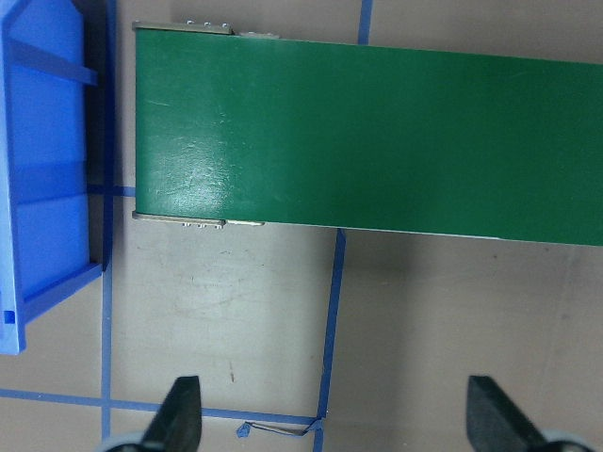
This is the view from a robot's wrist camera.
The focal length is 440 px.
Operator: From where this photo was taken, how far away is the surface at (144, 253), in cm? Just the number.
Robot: 45.4
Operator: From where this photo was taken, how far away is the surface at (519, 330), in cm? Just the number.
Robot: 46.6
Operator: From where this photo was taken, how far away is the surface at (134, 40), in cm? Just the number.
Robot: 41.5
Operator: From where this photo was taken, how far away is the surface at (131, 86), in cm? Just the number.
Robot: 42.3
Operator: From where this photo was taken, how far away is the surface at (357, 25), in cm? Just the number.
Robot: 41.1
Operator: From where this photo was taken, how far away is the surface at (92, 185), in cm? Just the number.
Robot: 44.0
